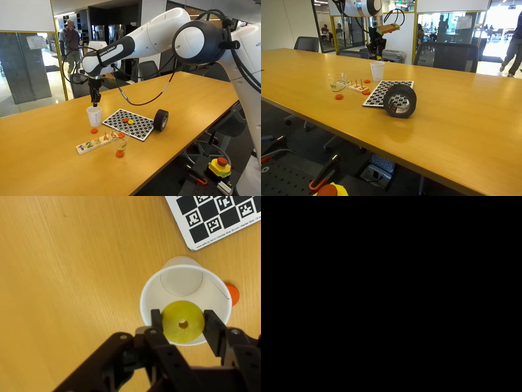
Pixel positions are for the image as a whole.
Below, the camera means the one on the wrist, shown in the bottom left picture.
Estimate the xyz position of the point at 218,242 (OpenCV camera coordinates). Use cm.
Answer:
(11.8, -6.9, 26.0)

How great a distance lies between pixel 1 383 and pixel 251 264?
0.55 m

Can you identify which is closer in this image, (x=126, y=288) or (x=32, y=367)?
(x=126, y=288)

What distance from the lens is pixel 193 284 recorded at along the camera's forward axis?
28.2 centimetres

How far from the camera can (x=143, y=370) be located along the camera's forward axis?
0.38 meters

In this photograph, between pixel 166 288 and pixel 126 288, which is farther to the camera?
pixel 126 288

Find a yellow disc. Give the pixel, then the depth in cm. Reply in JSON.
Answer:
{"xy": [180, 311], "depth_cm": 15.5}

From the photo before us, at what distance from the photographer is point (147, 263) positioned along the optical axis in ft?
0.96

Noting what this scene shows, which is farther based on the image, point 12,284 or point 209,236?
point 12,284

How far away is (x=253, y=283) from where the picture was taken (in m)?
0.27

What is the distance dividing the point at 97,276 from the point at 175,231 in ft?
0.44

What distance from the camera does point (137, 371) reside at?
381mm

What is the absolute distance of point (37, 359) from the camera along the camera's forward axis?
416 millimetres

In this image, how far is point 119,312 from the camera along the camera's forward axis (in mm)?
335

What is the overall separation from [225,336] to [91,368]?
81 mm

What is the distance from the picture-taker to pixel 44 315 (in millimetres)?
369

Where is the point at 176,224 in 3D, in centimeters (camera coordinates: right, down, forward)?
(6.1, -9.3, 26.2)

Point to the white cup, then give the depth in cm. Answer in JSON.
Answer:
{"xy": [181, 283], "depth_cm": 28.5}

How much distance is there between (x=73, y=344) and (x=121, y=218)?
242mm
